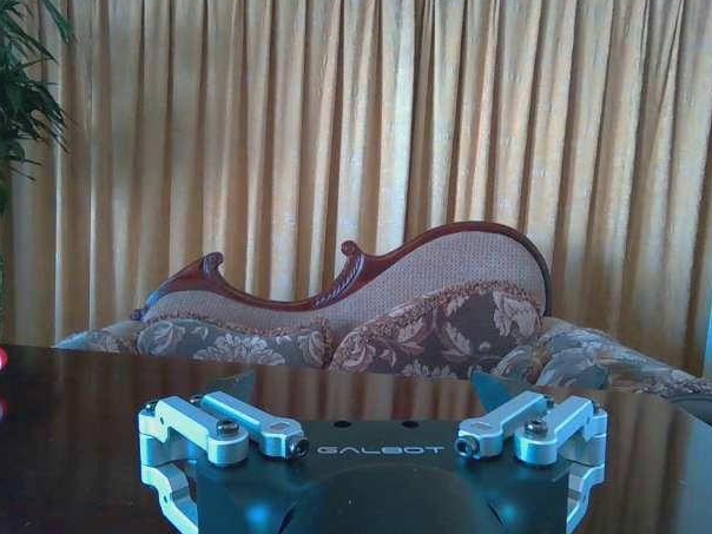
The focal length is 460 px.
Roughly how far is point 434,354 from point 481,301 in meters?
0.243

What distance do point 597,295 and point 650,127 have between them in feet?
2.873

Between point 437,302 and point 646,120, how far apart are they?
1618 millimetres

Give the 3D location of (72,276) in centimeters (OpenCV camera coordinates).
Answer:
(-154.4, 5.1, 245.2)

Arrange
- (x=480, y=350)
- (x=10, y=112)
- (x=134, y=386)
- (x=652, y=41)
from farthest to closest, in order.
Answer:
1. (x=652, y=41)
2. (x=10, y=112)
3. (x=480, y=350)
4. (x=134, y=386)

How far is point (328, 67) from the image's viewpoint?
233.6 cm

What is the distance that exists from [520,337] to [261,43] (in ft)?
6.208

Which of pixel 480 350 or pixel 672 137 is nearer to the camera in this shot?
pixel 480 350

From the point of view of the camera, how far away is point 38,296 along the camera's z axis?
2.464m

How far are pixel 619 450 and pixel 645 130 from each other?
7.718 feet

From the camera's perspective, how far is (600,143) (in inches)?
92.74

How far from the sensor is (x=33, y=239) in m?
2.446

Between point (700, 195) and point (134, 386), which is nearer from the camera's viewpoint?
point (134, 386)

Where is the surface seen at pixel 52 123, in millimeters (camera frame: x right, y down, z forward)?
(-1432, -680, 2128)

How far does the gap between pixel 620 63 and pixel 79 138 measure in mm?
2803

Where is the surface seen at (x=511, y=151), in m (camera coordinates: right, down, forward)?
(0.787, -0.587, 2.369)

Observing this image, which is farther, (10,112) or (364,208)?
(364,208)

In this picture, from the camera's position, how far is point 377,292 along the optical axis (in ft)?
6.009

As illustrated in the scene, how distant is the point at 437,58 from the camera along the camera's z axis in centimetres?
233.1

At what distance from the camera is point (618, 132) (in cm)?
234.5

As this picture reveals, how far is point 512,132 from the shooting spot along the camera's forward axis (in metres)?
2.364

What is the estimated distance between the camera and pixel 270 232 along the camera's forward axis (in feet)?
7.976

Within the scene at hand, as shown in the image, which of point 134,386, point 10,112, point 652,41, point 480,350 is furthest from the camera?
point 652,41
